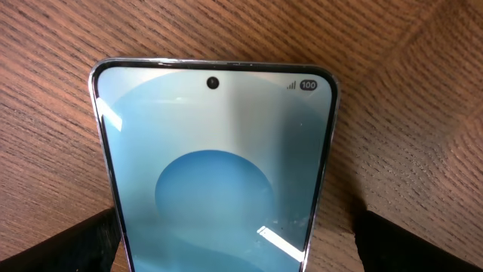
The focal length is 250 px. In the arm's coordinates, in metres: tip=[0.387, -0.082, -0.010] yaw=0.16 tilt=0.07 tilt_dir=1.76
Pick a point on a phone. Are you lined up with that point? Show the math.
Phone: pixel (215, 127)
Spot straight below the gripper: (239, 223)
Gap right in the image ≈ -0.008 m
Gap up in the image ≈ 0.041 m
Image right, in the arm's axes = (cos(yaw), sin(yaw)) = (cos(0.16), sin(0.16)) = (0.987, 0.159)
Image up, in the arm's axes = (-sin(yaw), cos(yaw)) = (-0.159, 0.987)
Move = gap right × image right + gap up × image up = -0.008 × (0.987, 0.159) + 0.041 × (-0.159, 0.987) = (-0.014, 0.039) m
Target = tip + move = (0.387, -0.082) + (-0.014, 0.039) = (0.373, -0.043) m
Length of the move = √((-0.014)² + 0.039²) = 0.041 m
Lined up (within 0.02 m)? 0.041 ≥ 0.02, so no
